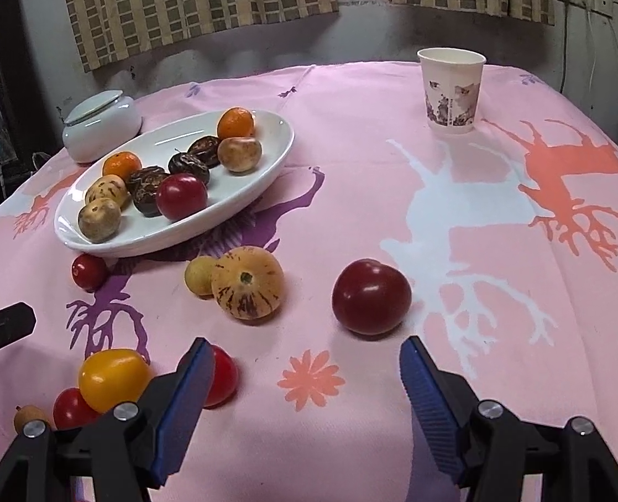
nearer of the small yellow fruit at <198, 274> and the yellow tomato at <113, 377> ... the yellow tomato
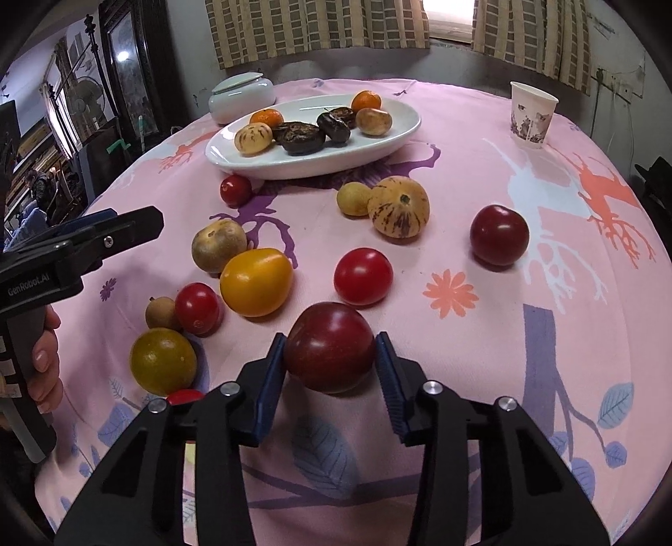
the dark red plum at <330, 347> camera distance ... 9.8 centimetres
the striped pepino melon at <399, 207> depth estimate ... 15.1 centimetres
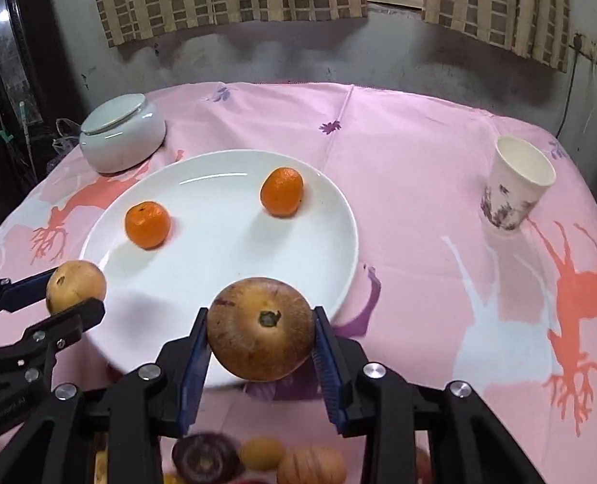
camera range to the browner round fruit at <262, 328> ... 10.0 centimetres
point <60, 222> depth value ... 30.6 centimetres
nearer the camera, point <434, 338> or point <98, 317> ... point <98, 317>
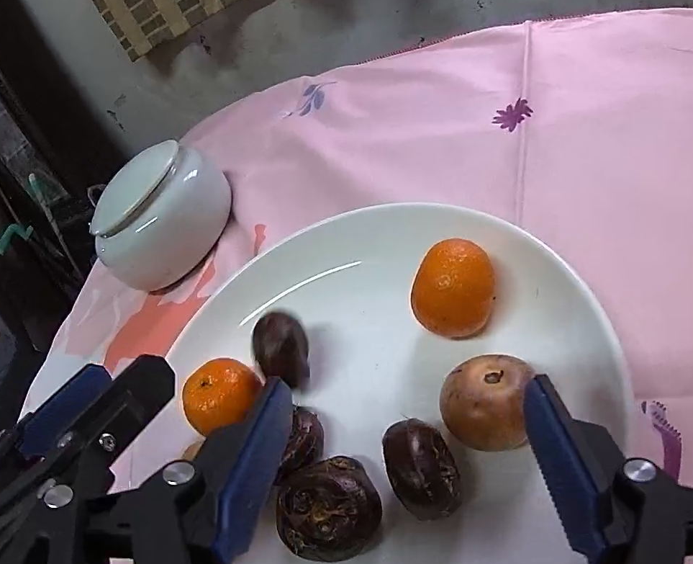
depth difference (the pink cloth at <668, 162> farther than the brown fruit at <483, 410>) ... 4.7 centimetres
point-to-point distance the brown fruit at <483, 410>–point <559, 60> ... 28.7 centimetres
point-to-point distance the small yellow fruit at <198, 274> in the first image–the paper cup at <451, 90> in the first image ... 28.4 centimetres
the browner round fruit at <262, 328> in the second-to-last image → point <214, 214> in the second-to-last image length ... 21.4 centimetres
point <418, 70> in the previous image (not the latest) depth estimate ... 75.2 centimetres
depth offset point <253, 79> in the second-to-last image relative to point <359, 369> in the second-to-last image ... 82.6 centimetres
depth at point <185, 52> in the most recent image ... 96.8 centimetres
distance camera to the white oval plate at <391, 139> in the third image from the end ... 19.3 centimetres
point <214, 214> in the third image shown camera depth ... 29.2 centimetres
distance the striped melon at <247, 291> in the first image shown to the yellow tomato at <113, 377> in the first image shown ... 8.7 centimetres
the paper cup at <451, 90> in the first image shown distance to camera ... 28.7 centimetres
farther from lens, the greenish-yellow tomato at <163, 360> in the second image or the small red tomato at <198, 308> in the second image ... the small red tomato
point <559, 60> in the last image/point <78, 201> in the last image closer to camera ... point <559, 60> in the last image
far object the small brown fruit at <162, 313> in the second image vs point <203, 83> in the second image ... point <203, 83> in the second image
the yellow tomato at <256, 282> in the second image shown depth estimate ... 12.9 centimetres
